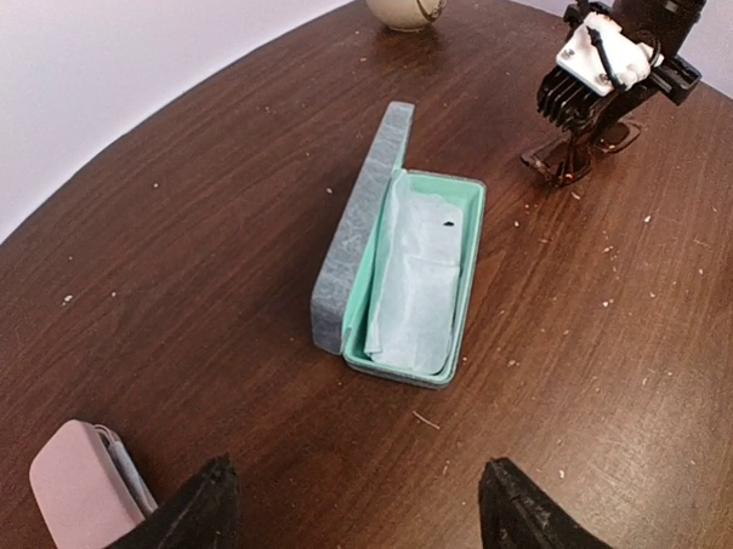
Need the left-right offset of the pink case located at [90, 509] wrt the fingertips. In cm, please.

Left 15.3 cm.

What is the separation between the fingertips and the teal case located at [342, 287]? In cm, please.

Approx. 10.0 cm.

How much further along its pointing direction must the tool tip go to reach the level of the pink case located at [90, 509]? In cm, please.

Approx. 3.6 cm.

